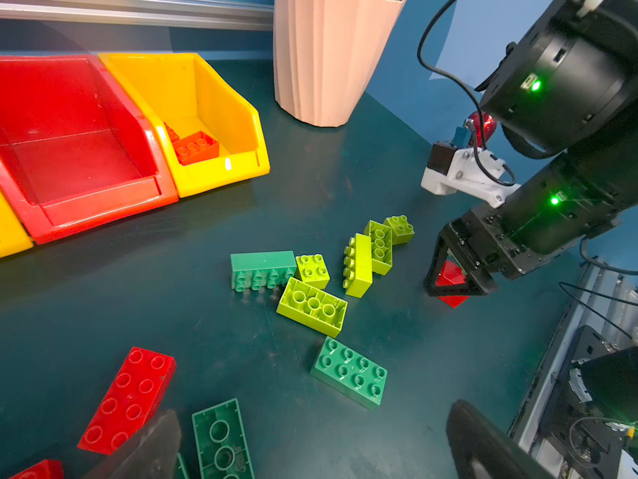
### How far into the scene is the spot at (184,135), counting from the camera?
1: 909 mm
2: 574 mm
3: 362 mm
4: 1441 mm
3

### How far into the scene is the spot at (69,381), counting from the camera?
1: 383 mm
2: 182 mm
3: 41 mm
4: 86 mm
2

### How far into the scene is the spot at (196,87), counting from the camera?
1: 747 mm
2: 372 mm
2

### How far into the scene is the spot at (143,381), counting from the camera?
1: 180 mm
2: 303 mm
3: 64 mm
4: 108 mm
1

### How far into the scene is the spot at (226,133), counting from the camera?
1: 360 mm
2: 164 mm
1

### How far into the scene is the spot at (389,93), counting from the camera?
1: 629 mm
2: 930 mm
1

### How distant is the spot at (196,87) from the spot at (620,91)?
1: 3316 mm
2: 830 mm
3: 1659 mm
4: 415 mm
4

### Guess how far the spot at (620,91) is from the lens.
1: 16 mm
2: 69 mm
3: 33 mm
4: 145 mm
4

